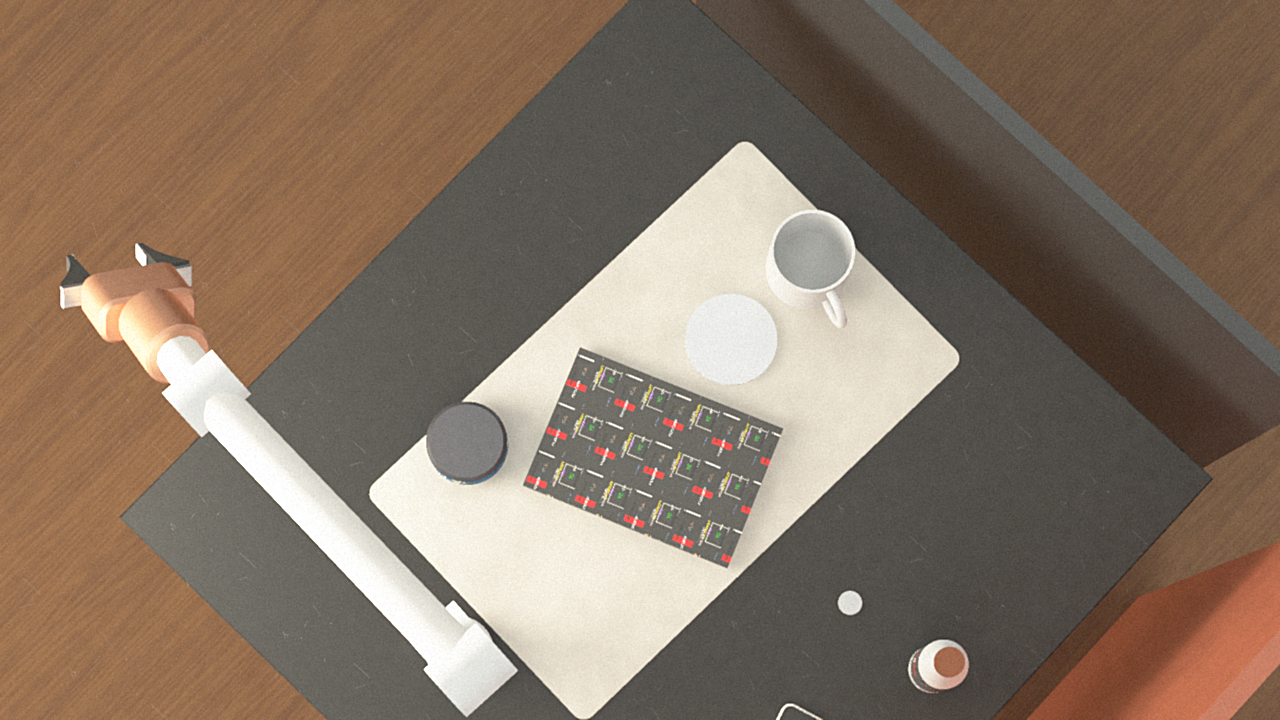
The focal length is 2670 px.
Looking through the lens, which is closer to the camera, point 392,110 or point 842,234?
point 842,234

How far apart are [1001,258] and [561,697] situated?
767mm

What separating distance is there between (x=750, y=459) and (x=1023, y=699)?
3.172 ft

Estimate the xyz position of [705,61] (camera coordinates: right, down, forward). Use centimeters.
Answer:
(7.1, -32.3, 288.8)

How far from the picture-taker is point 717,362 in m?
2.830

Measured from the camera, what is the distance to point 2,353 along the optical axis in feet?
12.065

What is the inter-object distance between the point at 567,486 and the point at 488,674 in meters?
0.617

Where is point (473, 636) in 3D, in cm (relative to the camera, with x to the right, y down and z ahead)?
(-13.7, 22.8, 220.5)

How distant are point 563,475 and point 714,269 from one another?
27.4 centimetres

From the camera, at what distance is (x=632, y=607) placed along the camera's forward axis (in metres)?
2.791

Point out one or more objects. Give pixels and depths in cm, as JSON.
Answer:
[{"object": "bottle", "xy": [938, 666], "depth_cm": 263.1}, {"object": "book", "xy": [653, 457], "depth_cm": 280.6}]

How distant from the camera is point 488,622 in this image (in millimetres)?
2787

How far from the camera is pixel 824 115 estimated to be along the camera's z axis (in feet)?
10.537

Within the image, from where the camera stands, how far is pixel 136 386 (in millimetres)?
3671

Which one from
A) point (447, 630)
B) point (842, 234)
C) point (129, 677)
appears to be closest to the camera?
point (447, 630)

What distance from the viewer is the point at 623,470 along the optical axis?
280.3 centimetres

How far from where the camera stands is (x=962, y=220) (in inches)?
122.59

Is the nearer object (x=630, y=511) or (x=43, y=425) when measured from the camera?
(x=630, y=511)
